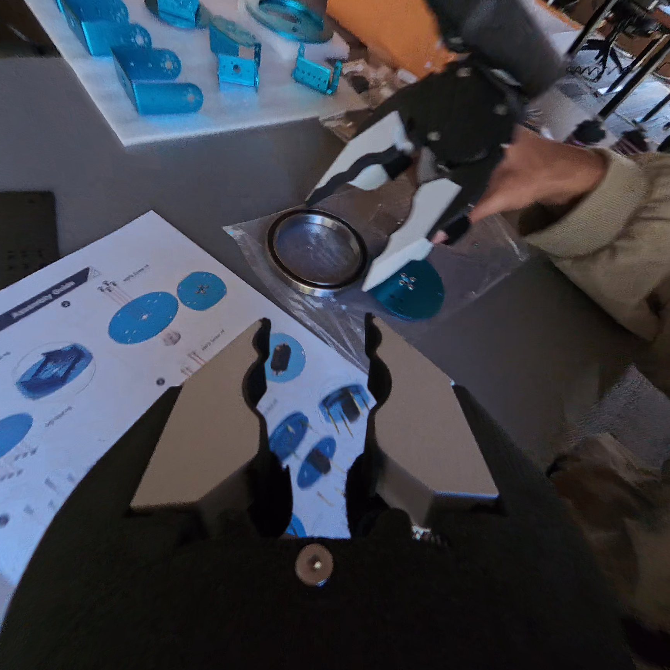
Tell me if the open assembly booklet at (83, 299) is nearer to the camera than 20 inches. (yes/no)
yes
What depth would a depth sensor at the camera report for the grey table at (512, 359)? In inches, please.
Maybe 11.8 inches.
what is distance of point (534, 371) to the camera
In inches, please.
The camera is 11.8 inches from point (534, 371).
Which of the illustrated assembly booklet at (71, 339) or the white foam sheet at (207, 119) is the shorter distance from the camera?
Looks like the illustrated assembly booklet.
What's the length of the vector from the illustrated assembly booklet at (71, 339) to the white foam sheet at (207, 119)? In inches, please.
About 10.5 inches, straight-line.
